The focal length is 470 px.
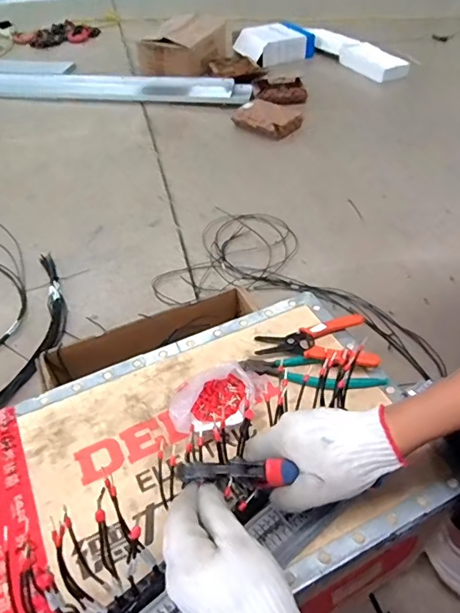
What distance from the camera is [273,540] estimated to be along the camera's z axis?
417 mm

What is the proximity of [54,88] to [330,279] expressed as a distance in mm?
1990

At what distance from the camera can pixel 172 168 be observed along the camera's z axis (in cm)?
174.7

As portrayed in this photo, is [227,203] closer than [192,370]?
No

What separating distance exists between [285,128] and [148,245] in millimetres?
890

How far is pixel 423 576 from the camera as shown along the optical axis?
790 mm

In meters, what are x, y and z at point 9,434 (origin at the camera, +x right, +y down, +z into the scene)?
(-0.253, 0.147, 0.545)

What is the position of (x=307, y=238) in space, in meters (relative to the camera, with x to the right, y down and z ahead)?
(0.239, -0.209, 1.462)

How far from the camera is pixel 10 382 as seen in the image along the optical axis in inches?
42.68

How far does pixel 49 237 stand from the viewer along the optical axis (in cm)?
147.7

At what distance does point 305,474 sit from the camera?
0.35 metres

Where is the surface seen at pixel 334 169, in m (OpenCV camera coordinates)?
(0.399, -0.522, 1.813)

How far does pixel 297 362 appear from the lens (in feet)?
1.94

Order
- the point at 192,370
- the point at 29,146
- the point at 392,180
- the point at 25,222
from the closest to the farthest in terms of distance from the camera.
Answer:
the point at 192,370 < the point at 25,222 < the point at 392,180 < the point at 29,146

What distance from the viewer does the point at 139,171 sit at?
5.809 ft

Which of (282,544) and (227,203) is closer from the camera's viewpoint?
(282,544)

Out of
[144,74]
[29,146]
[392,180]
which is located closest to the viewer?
[392,180]

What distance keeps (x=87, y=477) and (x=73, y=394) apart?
11.5 cm

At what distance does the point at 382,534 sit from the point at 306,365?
0.20 metres

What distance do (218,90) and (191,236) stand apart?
3.885 feet

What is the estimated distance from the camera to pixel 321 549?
1.472 ft

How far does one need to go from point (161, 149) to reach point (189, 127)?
0.18m
